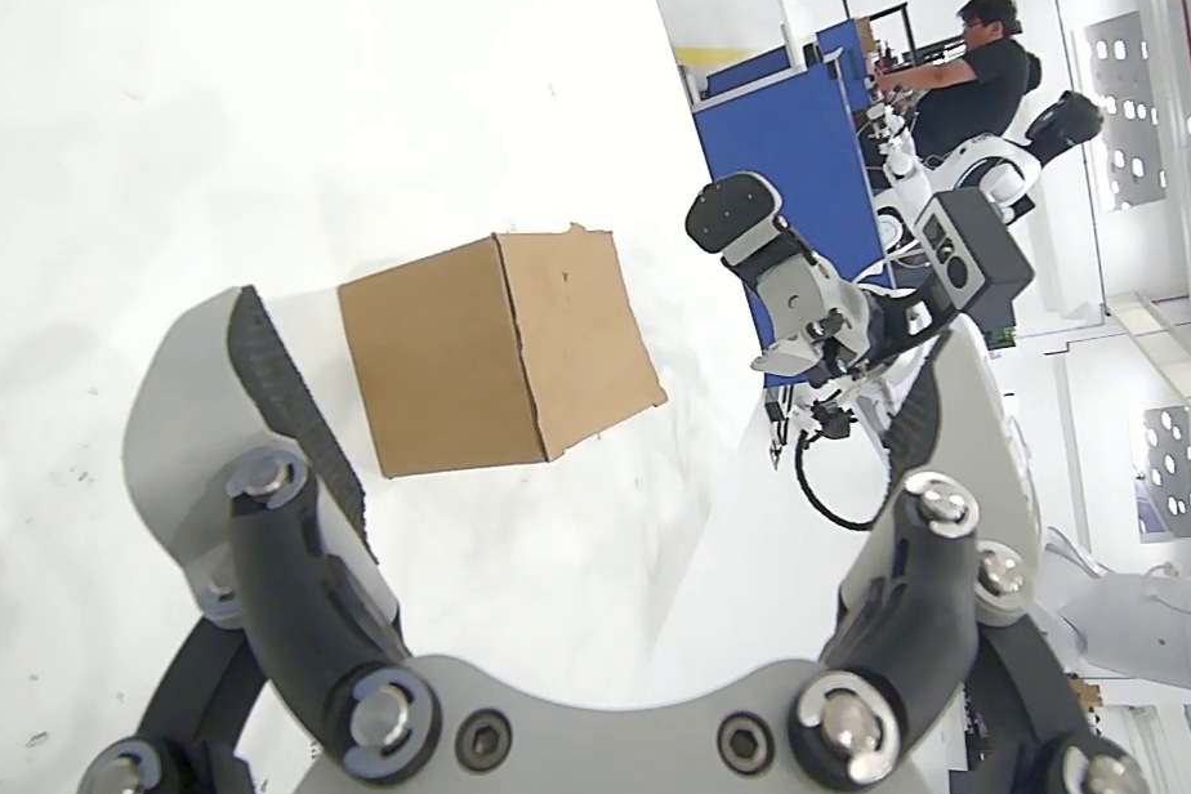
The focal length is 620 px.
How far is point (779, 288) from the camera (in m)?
0.395
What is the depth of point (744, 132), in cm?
115.9
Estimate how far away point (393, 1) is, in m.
0.303
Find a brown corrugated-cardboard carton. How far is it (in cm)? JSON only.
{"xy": [499, 351], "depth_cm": 21.3}
